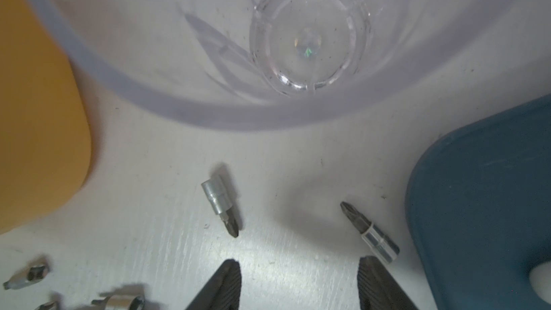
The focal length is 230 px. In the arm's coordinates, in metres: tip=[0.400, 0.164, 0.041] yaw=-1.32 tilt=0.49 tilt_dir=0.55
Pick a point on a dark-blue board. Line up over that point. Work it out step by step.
Dark-blue board: at (500, 184)
Going straight down, the gripper lands at: (294, 234)
Offset right in the image ≈ 0.097 m
Offset up in the image ≈ 0.030 m
Image right, in the arm's axes = (cos(yaw), sin(yaw)) = (cos(-1.32), sin(-1.32)) = (0.248, -0.969)
Image up, in the arm's axes = (-sin(yaw), cos(yaw)) = (0.969, 0.248)
Move = offset right × image right + offset up × image up = 0.097 × (0.248, -0.969) + 0.030 × (0.969, 0.248) = (0.053, -0.087) m
Target = tip + move = (0.400, 0.164) + (0.053, -0.087) = (0.453, 0.077) m
Length of the move = √(0.053² + (-0.087)²) = 0.102 m
Lined up before the move (within 0.02 m)? 0.102 ≥ 0.02, so no
